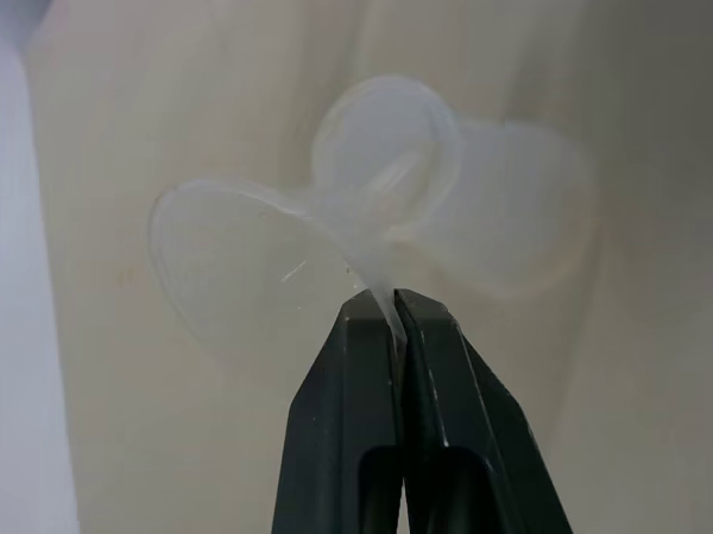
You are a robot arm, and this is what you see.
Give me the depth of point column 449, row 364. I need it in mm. 67mm or so.
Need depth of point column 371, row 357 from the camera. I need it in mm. 67mm or so.
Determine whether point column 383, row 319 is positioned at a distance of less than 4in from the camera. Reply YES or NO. YES
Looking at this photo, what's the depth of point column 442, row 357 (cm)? Roughly 6.8cm from the viewpoint.
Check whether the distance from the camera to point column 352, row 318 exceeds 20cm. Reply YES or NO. NO
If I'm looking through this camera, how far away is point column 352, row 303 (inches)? About 3.3in.
